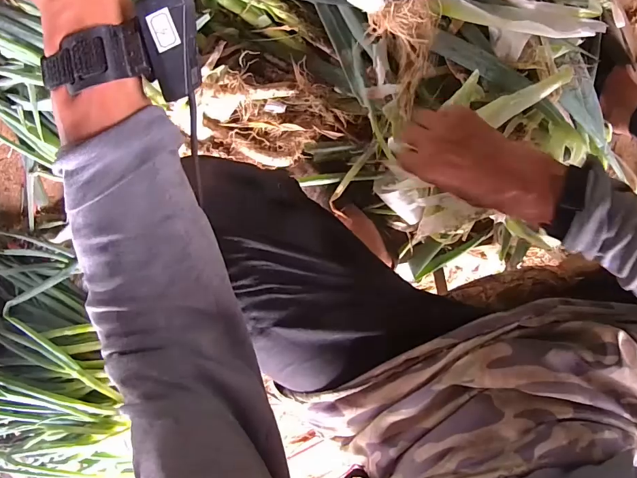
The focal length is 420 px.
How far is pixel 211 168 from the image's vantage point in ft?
1.114

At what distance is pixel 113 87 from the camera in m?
0.220

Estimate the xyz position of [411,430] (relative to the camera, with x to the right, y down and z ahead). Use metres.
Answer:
(0.084, 0.181, 0.358)

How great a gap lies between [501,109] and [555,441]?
39.3 centimetres

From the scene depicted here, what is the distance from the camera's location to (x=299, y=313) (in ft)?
1.137

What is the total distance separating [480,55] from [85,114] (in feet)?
1.622

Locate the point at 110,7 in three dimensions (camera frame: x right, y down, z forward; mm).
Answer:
(-131, -138, 205)

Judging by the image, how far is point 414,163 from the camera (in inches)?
15.69

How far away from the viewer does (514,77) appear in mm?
495

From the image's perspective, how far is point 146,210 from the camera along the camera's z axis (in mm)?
245

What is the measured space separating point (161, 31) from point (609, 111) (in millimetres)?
655

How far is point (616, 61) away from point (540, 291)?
0.427 m

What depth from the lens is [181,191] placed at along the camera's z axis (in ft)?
0.886

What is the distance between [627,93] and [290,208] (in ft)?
1.893

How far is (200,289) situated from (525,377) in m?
0.268

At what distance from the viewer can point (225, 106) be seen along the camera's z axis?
2.015 feet

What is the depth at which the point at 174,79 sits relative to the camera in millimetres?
231

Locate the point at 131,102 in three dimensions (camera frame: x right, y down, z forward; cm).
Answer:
(-11.7, -8.3, 23.2)
